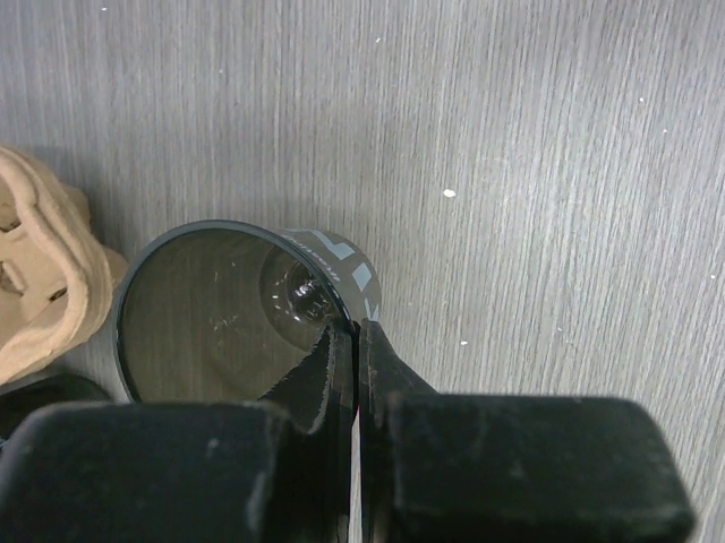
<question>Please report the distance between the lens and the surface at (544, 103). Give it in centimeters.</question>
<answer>21.1 cm</answer>
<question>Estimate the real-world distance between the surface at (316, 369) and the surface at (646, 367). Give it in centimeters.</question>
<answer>20.7 cm</answer>
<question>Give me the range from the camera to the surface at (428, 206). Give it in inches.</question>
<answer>9.0 in</answer>
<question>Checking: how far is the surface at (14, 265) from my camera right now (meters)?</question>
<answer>0.243 m</answer>
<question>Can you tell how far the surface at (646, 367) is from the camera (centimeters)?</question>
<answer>23.0 cm</answer>
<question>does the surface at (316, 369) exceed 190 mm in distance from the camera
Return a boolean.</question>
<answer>false</answer>
